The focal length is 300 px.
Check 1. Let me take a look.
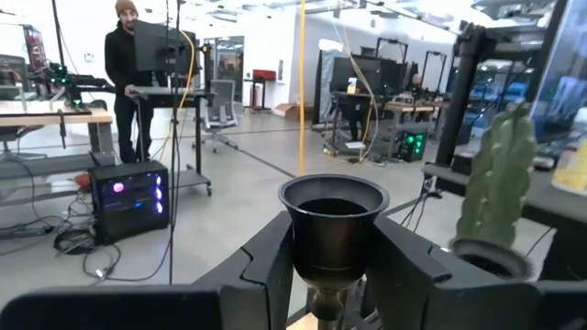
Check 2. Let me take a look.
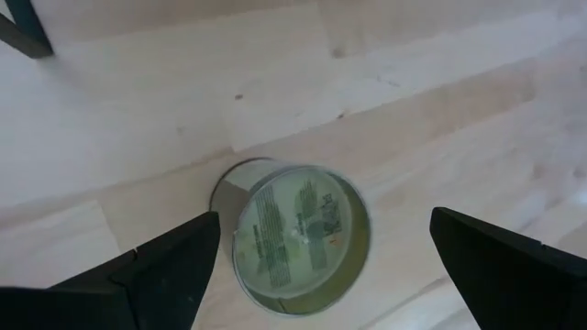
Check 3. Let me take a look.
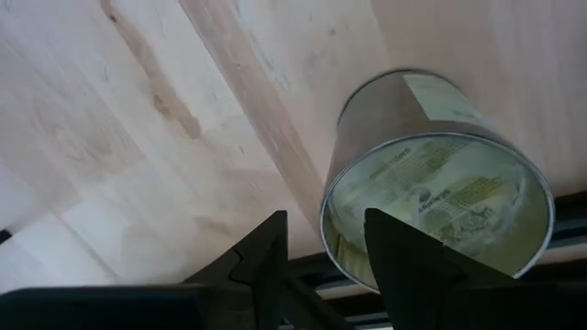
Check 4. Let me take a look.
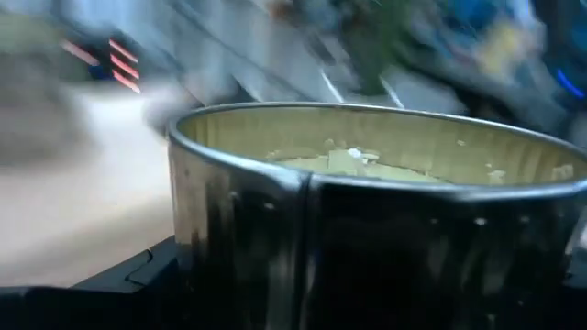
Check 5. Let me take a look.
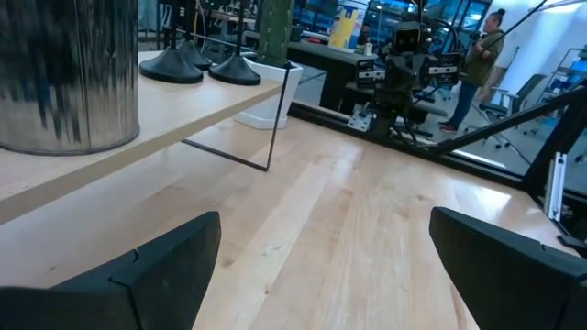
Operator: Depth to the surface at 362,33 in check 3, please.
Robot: Approximately 0.16 m
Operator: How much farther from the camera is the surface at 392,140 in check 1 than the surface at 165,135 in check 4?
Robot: 4.66 m
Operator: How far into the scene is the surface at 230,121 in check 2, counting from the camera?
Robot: Approximately 0.21 m
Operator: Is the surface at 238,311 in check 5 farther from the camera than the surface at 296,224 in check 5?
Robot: No
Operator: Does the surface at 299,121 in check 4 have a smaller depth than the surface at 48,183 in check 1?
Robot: Yes
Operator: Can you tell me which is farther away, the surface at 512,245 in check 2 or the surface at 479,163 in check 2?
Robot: The surface at 479,163 in check 2
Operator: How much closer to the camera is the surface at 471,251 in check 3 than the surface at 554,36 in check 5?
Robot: 3.69 m
